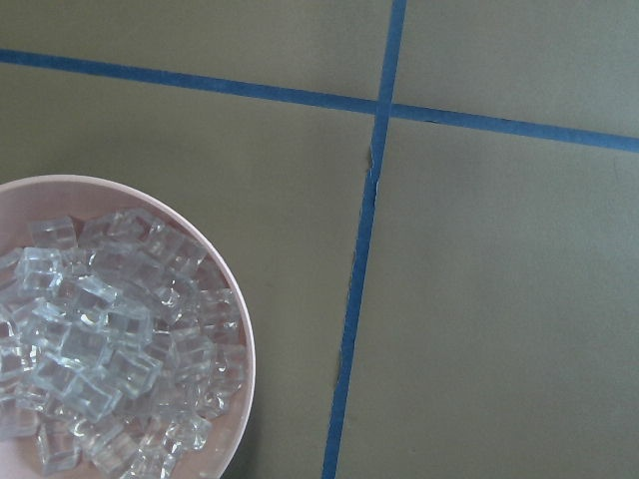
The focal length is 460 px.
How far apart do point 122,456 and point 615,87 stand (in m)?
0.42

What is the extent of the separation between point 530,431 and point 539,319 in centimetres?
8.2

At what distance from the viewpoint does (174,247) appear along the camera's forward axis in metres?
0.28

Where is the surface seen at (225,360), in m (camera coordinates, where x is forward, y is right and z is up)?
(0.285, -0.059, -0.076)

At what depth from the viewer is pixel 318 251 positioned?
337mm

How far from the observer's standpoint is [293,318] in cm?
33.7

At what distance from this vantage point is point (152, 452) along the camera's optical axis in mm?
288

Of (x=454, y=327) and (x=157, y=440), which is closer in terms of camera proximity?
(x=157, y=440)

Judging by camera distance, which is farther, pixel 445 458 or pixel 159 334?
pixel 445 458

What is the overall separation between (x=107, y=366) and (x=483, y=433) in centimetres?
26.3

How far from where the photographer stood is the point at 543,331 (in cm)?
33.5

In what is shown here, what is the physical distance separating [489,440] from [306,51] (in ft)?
1.03

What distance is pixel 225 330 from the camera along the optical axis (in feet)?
0.93

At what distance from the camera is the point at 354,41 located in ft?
1.10

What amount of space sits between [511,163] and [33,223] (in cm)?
32.4

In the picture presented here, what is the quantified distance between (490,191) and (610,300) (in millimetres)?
118

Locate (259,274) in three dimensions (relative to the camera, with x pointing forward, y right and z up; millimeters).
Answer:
(338, -45, -27)

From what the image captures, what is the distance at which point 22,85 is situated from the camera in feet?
1.12

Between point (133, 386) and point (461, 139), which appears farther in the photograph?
point (461, 139)

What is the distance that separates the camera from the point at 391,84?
0.34m

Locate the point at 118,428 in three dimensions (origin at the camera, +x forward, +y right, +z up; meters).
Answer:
(0.290, -0.127, -0.120)
